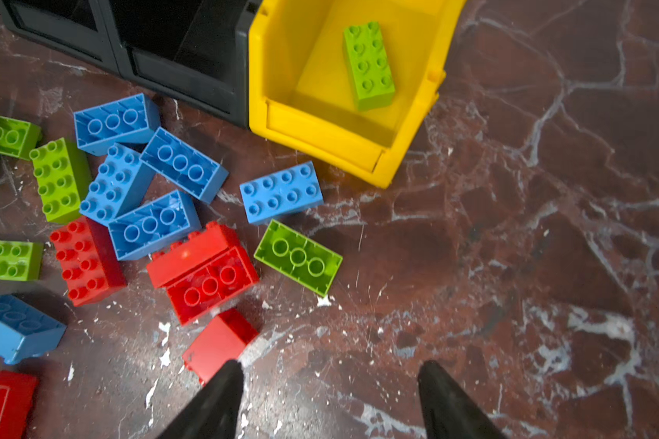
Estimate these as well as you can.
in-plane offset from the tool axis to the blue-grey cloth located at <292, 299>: Not in this picture.
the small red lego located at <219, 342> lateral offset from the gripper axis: Left by 8.2 cm.
